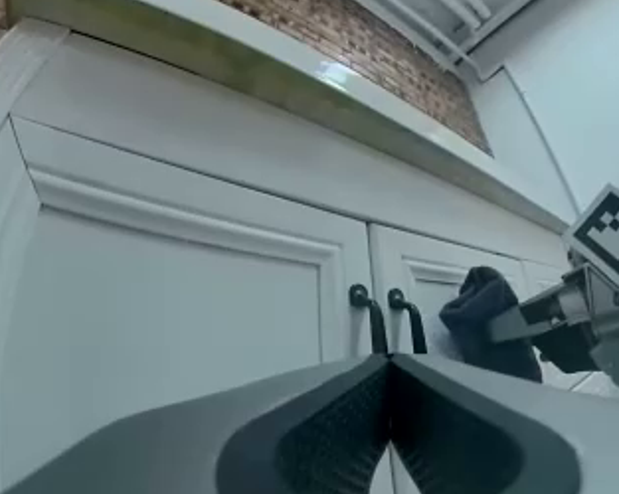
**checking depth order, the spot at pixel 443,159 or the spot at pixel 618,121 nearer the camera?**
The spot at pixel 443,159

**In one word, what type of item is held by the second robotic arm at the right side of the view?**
Cloth

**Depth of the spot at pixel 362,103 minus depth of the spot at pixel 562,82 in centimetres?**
-99.5 centimeters

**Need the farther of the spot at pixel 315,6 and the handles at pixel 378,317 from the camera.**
The spot at pixel 315,6

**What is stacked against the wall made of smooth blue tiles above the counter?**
The wall is brick, with nothing visibly stacked there.

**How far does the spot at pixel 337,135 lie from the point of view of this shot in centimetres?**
28.1 centimeters

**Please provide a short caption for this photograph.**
Robotic gripper facing white cabinet doors

